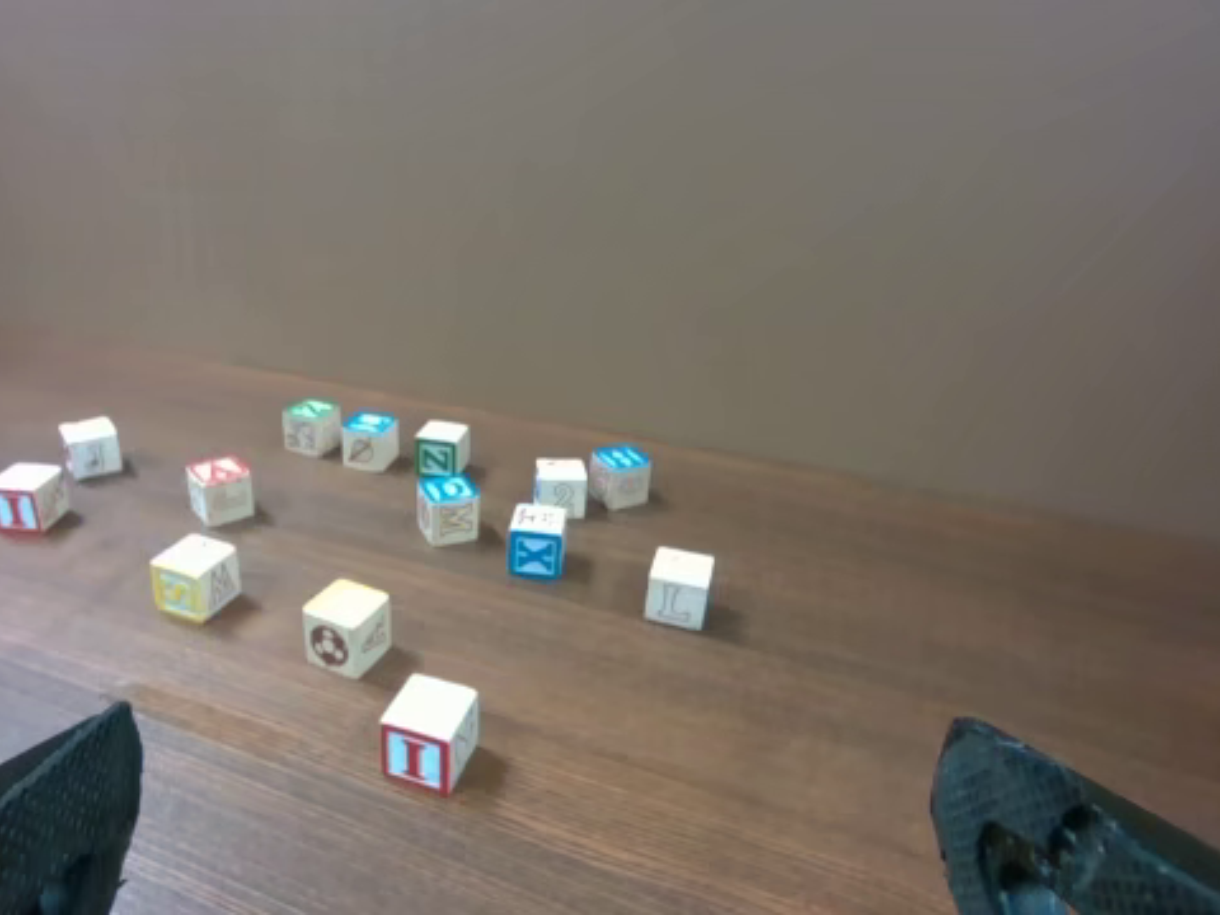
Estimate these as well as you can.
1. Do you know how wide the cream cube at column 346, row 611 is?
Around 0.038 meters
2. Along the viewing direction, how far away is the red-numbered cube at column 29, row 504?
Around 0.472 meters
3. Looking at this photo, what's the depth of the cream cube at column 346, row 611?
Around 0.377 meters
